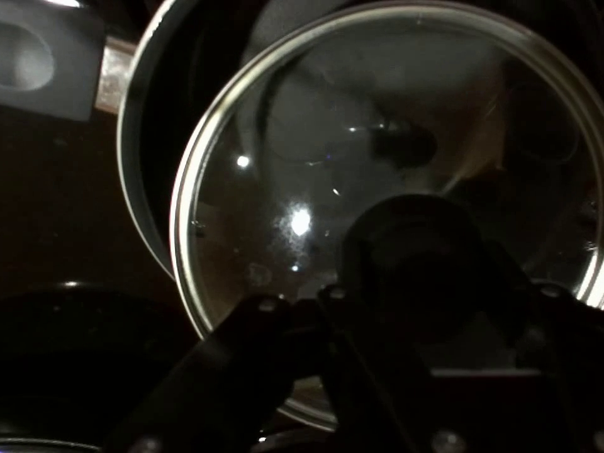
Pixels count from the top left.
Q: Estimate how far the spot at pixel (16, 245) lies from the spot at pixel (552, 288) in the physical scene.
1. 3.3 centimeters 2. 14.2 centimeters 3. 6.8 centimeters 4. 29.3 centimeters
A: 4.
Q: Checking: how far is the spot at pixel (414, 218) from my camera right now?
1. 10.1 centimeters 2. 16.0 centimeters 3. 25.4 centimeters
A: 2.
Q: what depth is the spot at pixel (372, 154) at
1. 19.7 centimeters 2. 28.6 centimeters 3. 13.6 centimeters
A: 1.
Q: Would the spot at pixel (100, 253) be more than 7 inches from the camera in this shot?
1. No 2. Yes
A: 2.
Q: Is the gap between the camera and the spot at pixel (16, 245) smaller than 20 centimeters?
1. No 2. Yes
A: 1.
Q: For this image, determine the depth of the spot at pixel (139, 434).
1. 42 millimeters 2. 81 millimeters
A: 2.
